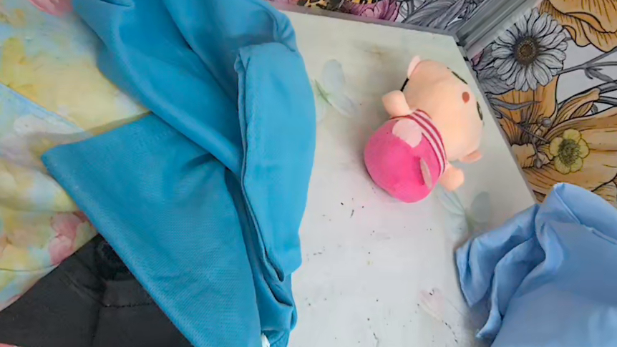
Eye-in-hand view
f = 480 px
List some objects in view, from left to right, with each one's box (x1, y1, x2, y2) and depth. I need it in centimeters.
plush toy: [364, 57, 483, 202]; 54.2 cm
pink cloth: [364, 111, 447, 202]; 50.5 cm

